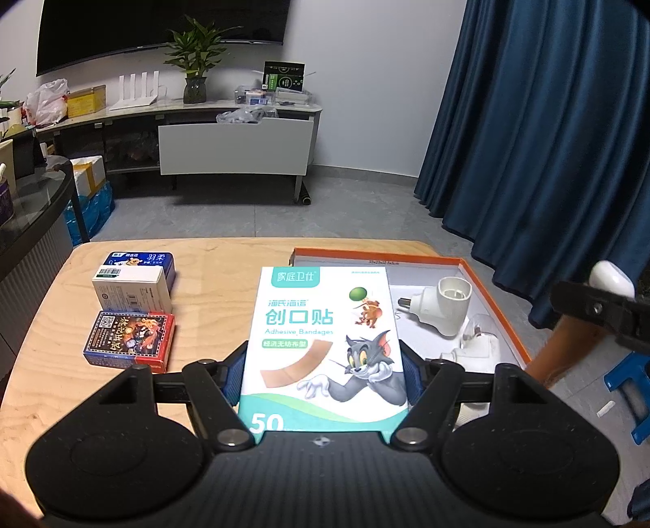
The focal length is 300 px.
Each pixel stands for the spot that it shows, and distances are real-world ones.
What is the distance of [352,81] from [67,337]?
159.4cm

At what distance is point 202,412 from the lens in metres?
0.069

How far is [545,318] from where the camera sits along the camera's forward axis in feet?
3.049

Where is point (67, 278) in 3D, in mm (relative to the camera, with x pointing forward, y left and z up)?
(292, 340, 2)

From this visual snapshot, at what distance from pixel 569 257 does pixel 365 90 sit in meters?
1.252

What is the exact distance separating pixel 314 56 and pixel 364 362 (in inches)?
62.08

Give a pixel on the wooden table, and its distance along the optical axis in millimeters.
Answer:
(219, 259), 374 millimeters

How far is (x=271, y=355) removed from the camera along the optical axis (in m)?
0.126

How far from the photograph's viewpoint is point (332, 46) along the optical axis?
1.177 m

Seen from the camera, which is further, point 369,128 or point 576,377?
point 369,128

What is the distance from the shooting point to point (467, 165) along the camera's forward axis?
1.236 meters

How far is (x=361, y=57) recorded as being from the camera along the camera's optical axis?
1228 mm

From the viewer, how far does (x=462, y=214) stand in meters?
1.356

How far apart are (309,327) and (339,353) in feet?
0.063

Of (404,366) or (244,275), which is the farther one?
(244,275)

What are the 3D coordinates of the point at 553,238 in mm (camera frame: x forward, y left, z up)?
(906, -874, 159)

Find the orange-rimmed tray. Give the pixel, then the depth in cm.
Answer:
(485, 298), 33.2 cm

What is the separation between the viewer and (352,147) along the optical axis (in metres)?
1.588

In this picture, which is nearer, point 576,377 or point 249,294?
point 249,294
